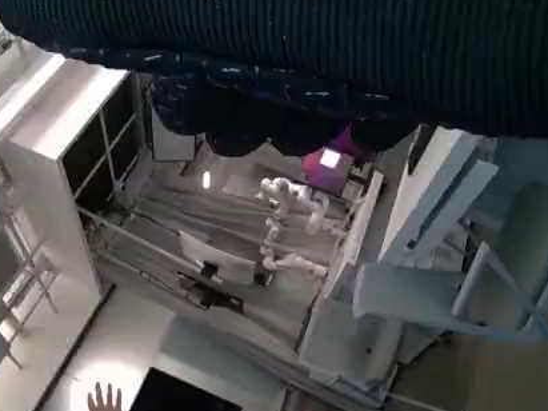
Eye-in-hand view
Input: Calculate the distance from the spot at [94, 19] to the spot at [251, 60]. (in millimeters)
Output: 26 mm
Input: Calculate the distance from the spot at [320, 28] to the spot at [67, 32]. (in millimeters)
Output: 42 mm
Input: Calculate the distance from the spot at [179, 3] to the spot at [476, 47]. (in millimeters)
Output: 39 mm
Input: Please report the distance between the lens and the spot at [94, 19]. (in millimeters)
Output: 80 mm
Input: Could you estimate how far the spot at [486, 62] is from the camera, in millimeters?
Output: 64 mm
Input: The spot at [476, 47] — depth, in millimeters?
Output: 64 mm
Input: Depth reading at the spot at [320, 28], in millimeters?
Output: 69 mm
